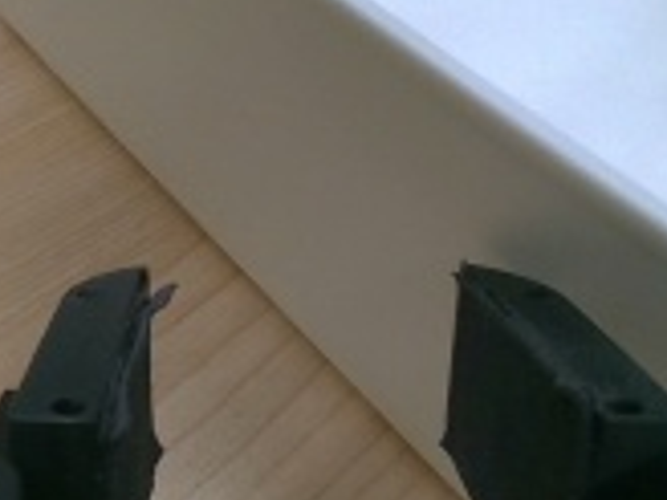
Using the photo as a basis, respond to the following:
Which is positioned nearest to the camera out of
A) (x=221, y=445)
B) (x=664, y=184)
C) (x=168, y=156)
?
(x=221, y=445)

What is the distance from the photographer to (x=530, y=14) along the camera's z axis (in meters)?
0.248

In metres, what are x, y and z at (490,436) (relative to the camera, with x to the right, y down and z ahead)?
(0.016, 0.019, 0.092)

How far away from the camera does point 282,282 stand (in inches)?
6.83

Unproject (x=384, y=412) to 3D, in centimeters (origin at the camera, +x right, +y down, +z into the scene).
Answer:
(0.9, 3.1, 16.8)

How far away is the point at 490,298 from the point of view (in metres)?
0.095

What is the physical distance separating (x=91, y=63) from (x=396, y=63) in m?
0.112

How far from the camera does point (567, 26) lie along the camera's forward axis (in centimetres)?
24.6

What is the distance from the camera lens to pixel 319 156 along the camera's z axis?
13.0 cm

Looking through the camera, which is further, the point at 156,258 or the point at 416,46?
the point at 156,258

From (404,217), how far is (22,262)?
0.098 m

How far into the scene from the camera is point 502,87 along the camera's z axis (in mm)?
232

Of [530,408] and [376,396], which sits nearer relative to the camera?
[530,408]

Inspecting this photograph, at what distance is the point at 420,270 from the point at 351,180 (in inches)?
0.62

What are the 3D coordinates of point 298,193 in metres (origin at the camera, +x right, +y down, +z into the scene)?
(-0.006, -0.009, 0.147)

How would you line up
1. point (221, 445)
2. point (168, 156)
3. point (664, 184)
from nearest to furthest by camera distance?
point (221, 445)
point (168, 156)
point (664, 184)

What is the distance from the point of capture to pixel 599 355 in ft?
0.275

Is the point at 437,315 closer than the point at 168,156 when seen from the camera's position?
Yes

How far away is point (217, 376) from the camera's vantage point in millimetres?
172

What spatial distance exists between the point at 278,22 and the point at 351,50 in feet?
0.056

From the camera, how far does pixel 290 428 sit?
167mm

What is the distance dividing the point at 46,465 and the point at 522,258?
2.19 inches

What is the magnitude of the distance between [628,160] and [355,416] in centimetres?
9.8
